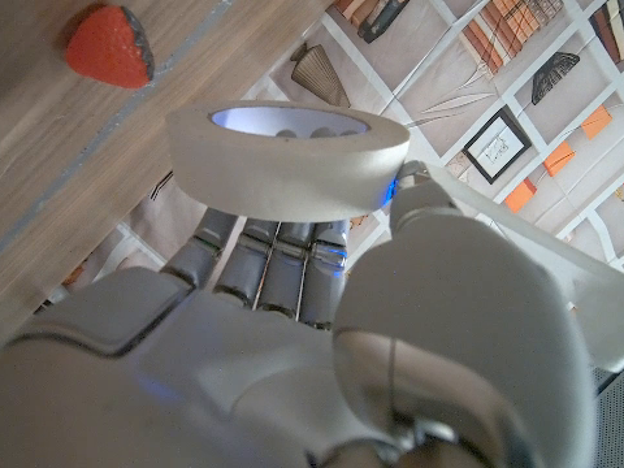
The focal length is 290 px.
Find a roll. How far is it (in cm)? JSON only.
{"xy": [315, 176], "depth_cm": 9.4}
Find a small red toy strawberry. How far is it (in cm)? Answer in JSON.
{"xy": [107, 52], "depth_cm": 17.0}
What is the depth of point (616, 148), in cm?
60.1
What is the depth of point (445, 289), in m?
0.053
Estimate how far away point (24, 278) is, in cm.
39.1
